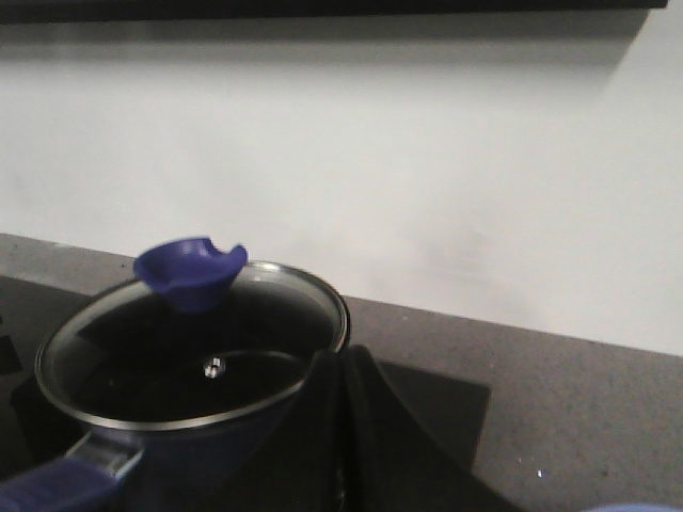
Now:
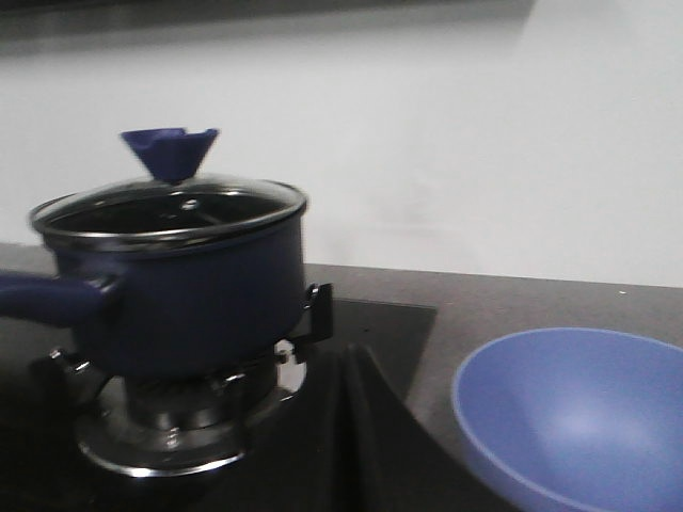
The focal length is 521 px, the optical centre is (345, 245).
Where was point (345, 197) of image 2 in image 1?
[389, 235]
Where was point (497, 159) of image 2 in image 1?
[569, 209]
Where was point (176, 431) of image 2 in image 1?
out of view
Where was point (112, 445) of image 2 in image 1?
out of view
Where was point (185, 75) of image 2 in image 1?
[214, 94]
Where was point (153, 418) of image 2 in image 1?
out of view
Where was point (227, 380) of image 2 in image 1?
out of view
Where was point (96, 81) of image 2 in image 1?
[119, 95]
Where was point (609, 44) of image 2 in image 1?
out of view
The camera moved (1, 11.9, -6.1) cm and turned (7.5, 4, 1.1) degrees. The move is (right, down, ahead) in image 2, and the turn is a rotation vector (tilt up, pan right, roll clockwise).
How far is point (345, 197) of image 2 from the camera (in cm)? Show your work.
In image 1: (389, 235)
Lens distortion: small
With the camera's turn undone = (389, 235) rotated by (-7.5, -4, -1.1) degrees = (353, 303)
Parallax in y = 303 − 197 = 106 px
Pixels from centre = 303 − 245 = 58 px
Depth = (focal length × move down − pixels from centre × move ahead) / parallax = (521 × 11.9 − 58 × (-6.1)) / 106 = (6199.9 − (-353.8)) / 106 = 6553.7 / 106 = 61.8 cm
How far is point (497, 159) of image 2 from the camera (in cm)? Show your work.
In image 1: (569, 209)
Lens distortion: small
With the camera's turn undone = (569, 209) rotated by (-7.5, -4, -1.1) degrees = (527, 274)
Parallax in y = 274 − 159 = 115 px
Pixels from centre = 274 − 245 = 29 px
Depth = (focal length × move down − pixels from centre × move ahead) / parallax = (521 × 11.9 − 29 × (-6.1)) / 115 = (6199.9 − (-176.9)) / 115 = 6376.8 / 115 = 55.5 cm
